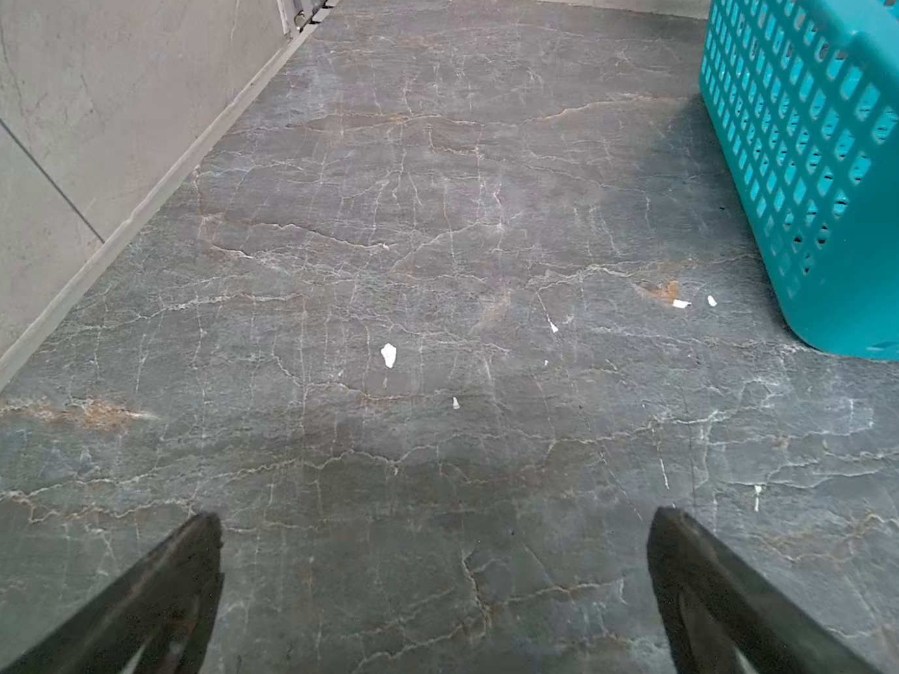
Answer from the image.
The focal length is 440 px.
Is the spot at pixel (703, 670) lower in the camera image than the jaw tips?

yes

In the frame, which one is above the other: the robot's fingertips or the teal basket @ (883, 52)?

the teal basket @ (883, 52)

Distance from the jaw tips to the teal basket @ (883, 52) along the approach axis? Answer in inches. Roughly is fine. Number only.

2

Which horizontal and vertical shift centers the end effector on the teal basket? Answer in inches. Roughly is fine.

4 right / 4 up

